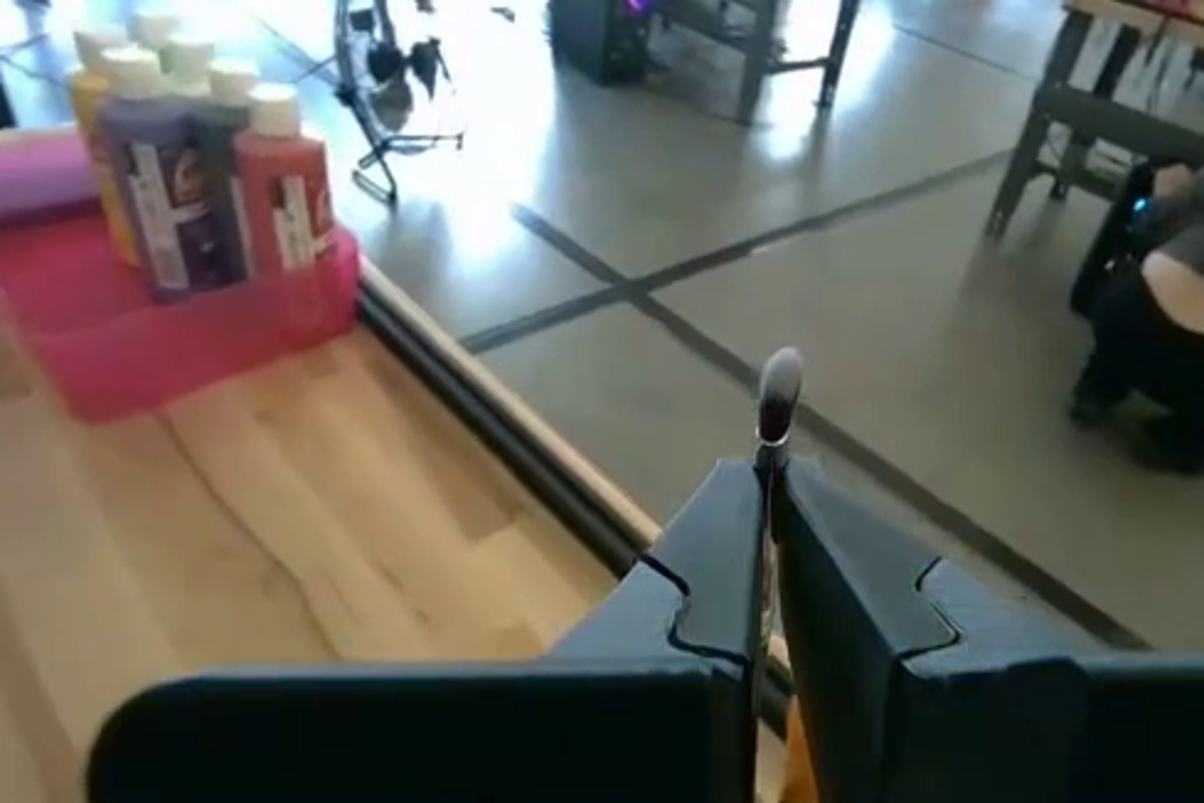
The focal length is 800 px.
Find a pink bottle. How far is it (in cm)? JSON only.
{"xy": [281, 158], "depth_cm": 46.1}
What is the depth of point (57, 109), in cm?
244.5
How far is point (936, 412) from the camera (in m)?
1.99
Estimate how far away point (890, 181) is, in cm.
309.7
